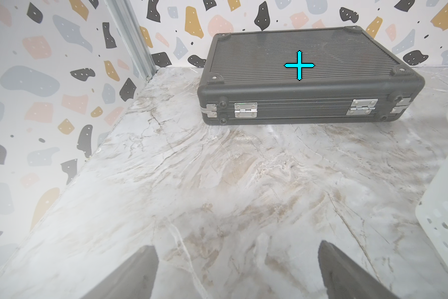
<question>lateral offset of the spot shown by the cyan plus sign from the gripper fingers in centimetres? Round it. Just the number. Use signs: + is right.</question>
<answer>9</answer>
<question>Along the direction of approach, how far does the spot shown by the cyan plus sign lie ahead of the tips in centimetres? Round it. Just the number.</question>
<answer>22</answer>
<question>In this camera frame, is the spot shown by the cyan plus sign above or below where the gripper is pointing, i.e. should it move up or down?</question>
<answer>up</answer>
